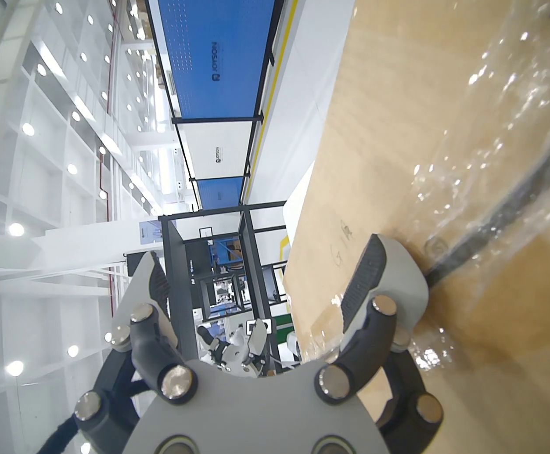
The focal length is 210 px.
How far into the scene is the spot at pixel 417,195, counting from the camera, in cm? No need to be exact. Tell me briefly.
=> The depth of the spot at pixel 417,195 is 9 cm.
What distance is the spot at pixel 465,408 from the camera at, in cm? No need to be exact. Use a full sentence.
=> The spot at pixel 465,408 lies at roughly 8 cm from the camera.
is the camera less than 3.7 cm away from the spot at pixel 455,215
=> No.
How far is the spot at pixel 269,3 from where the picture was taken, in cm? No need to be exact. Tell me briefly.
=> The spot at pixel 269,3 sits 165 cm from the camera.
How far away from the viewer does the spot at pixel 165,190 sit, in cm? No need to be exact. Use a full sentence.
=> The camera is separated from the spot at pixel 165,190 by 544 cm.
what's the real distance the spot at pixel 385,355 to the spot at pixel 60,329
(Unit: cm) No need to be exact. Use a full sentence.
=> Measured in 3D, the distance from the spot at pixel 385,355 to the spot at pixel 60,329 is 468 cm.
